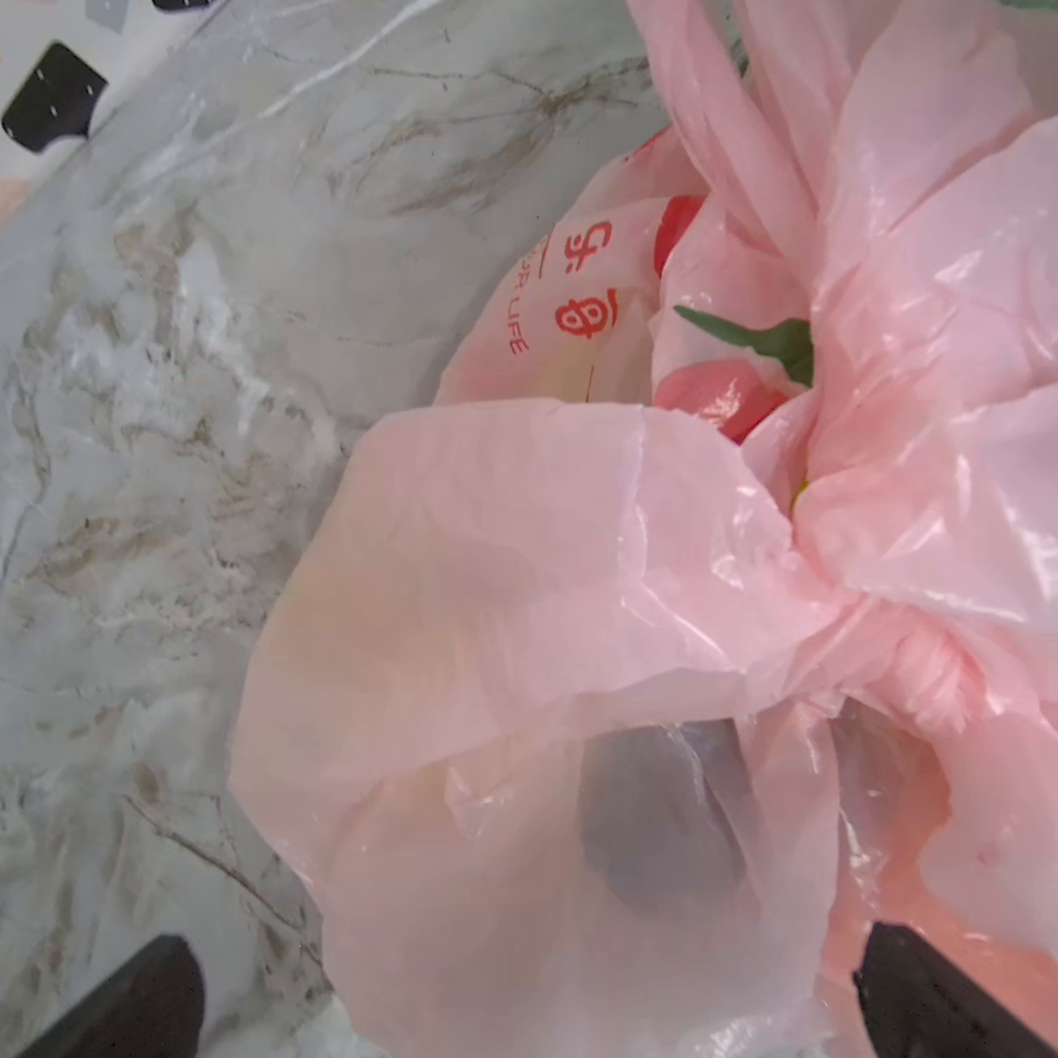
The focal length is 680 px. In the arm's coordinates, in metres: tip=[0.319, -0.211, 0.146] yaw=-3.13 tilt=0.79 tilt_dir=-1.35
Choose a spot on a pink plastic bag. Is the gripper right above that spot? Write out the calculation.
Pink plastic bag: pixel (732, 662)
Going straight down, the gripper lands at: (621, 873)
Gap right in the picture ≈ 0.030 m
Gap up in the picture ≈ 0.041 m
Picture right, in the arm's axes = (cos(yaw), sin(yaw)) = (cos(-3.13), sin(-3.13)) = (-1.000, -0.012)
Picture up, in the arm's axes = (-sin(yaw), cos(yaw)) = (0.012, -1.000)
Move = gap right * picture right + gap up * picture up = 0.030 * (-1.000, -0.012) + 0.041 * (0.012, -1.000) = (-0.030, -0.041) m
Goal = tip + move = (0.319, -0.211) + (-0.030, -0.041) = (0.289, -0.252) m
Distance to move = sqrt((-0.030)^2 + (-0.041)^2) = 0.051 m
Lined up (within 0.02 m)? 0.051 >= 0.02, so no
